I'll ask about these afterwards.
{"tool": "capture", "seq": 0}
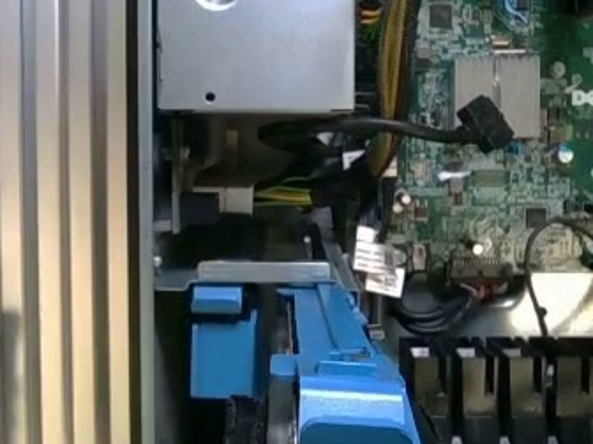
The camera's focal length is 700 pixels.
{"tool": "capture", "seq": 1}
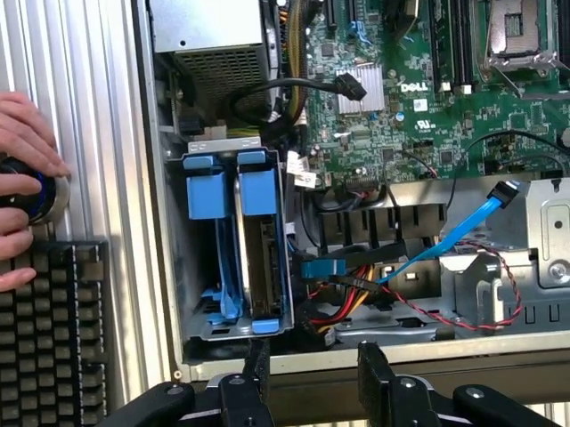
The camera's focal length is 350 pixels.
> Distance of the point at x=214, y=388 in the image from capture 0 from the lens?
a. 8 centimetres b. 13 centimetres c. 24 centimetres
c. 24 centimetres
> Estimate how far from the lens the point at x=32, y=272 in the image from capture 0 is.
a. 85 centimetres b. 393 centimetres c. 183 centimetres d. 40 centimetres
d. 40 centimetres
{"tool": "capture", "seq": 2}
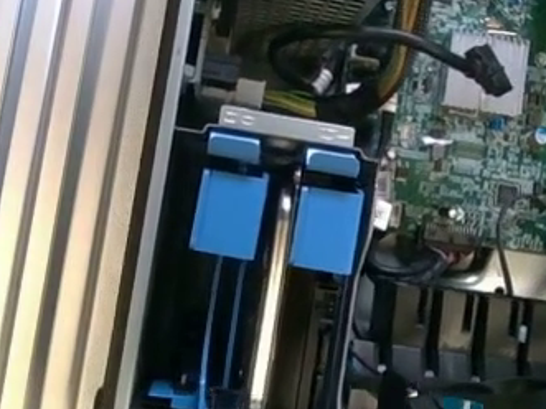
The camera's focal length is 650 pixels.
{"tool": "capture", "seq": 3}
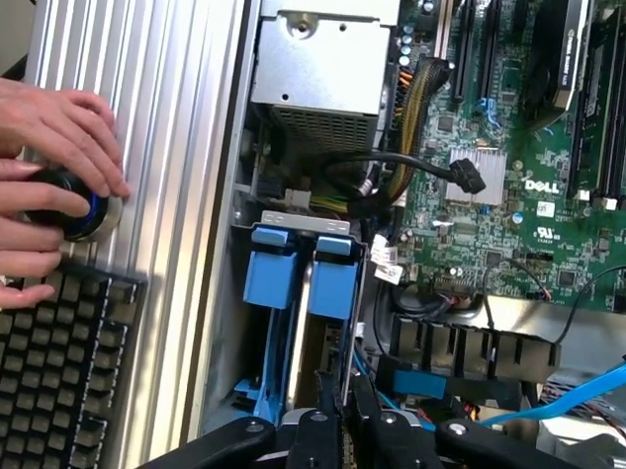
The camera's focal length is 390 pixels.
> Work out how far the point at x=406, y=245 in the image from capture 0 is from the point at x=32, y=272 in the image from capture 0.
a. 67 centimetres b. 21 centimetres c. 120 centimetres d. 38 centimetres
b. 21 centimetres
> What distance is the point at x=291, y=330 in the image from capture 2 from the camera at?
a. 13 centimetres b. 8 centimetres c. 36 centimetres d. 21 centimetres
d. 21 centimetres
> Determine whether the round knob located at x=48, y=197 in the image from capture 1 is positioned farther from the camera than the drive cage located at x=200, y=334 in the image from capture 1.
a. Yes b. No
a. Yes
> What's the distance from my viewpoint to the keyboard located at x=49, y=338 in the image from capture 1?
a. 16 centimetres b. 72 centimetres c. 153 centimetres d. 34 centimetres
d. 34 centimetres
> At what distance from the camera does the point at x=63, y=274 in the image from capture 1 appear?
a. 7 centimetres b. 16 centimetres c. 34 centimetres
c. 34 centimetres
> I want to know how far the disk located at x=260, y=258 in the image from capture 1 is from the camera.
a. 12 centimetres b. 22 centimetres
b. 22 centimetres
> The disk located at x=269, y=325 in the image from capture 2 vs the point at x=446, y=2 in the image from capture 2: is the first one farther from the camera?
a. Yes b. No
b. No
